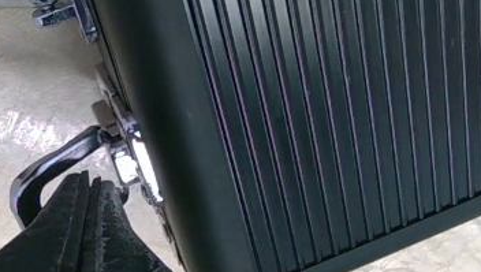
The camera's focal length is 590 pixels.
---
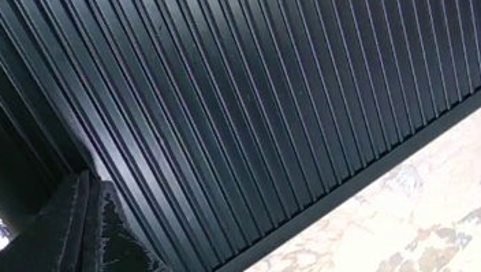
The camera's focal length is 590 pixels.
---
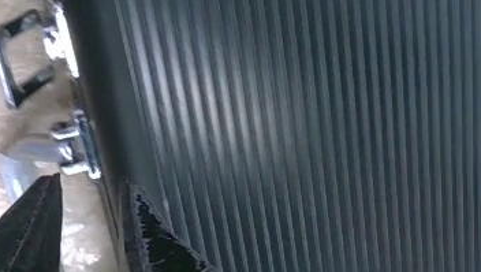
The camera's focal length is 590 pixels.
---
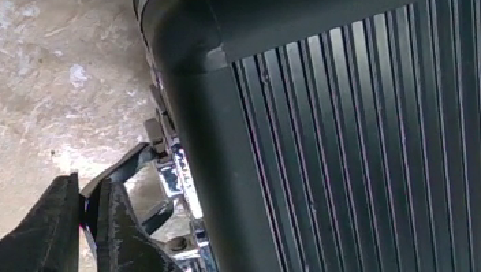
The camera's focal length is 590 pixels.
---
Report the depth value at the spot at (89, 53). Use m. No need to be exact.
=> 0.19 m.
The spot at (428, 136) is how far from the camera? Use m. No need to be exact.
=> 0.16 m.
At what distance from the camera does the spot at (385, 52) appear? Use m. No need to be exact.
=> 0.14 m.
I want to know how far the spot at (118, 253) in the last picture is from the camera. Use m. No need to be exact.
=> 0.09 m.
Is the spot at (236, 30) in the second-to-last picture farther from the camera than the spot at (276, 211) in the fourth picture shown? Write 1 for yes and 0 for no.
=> 1
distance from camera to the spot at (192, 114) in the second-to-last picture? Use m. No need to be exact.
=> 0.20 m.
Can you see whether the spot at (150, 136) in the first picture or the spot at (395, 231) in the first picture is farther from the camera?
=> The spot at (395, 231) in the first picture.
